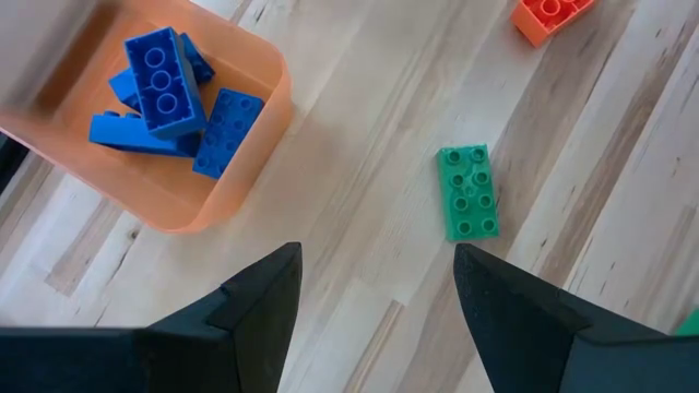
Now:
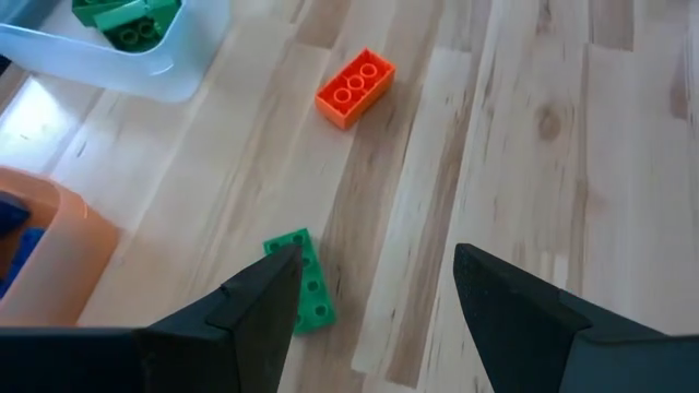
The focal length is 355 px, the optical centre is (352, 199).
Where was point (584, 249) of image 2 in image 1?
out of view
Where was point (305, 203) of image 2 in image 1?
[478, 117]
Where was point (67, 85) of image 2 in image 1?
out of view
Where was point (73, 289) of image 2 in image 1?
[262, 154]
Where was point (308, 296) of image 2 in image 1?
[479, 210]
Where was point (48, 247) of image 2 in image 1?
[267, 112]
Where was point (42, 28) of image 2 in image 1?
out of view
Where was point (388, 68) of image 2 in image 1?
out of view
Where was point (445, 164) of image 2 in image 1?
[634, 106]
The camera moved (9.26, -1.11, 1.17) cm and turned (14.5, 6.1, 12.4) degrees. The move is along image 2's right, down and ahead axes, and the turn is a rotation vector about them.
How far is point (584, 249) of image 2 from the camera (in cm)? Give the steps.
Match in image 1: out of view, so can't triangulate
Depth by eye ~ 25.4 cm
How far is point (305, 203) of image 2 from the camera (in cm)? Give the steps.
Match in image 1: (478, 117)
Lens distortion: small
Corrected for the turn = (478, 117) rotated by (-14.5, -6.1, -12.4) degrees = (424, 189)
Parallax in x = 424 - 305 = 119 px
Pixels from centre = 424 - 352 = 72 px
Depth = (focal length * move right - pixels from centre * move ahead) / parallax = (355 * 9.26 - 72 * 1.17) / 119 = (3287.3 - 84.24) / 119 = 3203.06 / 119 = 26.9 cm
